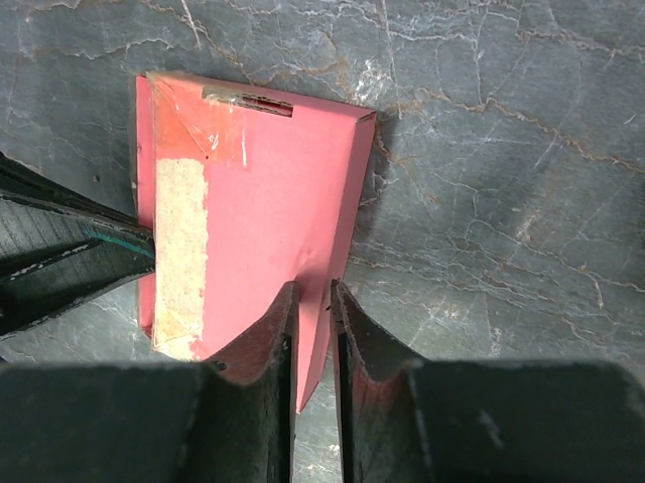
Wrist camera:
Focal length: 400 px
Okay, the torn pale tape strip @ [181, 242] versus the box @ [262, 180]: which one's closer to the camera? Going with the box.
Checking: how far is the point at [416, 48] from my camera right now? It's roughly 5.2 in from the lens.
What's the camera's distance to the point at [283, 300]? 4.9 in or so.
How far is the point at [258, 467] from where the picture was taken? That's 2.5 in.
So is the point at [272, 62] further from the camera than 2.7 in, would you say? Yes
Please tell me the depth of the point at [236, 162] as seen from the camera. It's roughly 5.6 in from the lens.
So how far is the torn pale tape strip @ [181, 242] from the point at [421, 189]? About 3.9 in apart.
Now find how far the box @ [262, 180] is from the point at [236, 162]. The distance is about 0.5 in.
